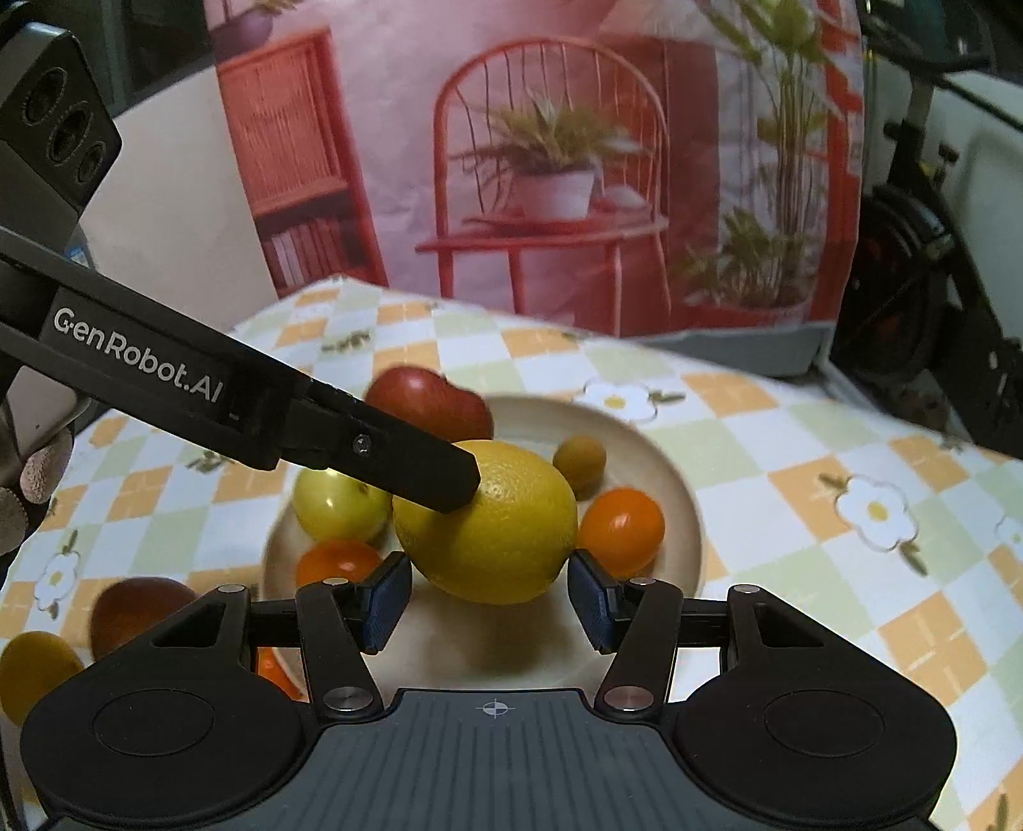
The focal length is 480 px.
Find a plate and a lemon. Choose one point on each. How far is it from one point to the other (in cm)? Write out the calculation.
Plate: at (449, 642), depth ≈ 18.7 cm
Lemon: at (499, 552), depth ≈ 13.1 cm
Gap in the image plane ≈ 5.5 cm
Depth gap = 18.7 - 13.1 = 5.6 cm
Total distance = sqrt(gap in the image plane^2 + depth gap^2) = sqrt(5.5^2 + 5.6^2) = 7.8 cm
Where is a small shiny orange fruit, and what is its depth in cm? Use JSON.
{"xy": [623, 523], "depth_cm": 18.5}
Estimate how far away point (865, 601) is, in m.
0.16
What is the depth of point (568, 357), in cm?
36.2
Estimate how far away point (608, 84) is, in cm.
61.5
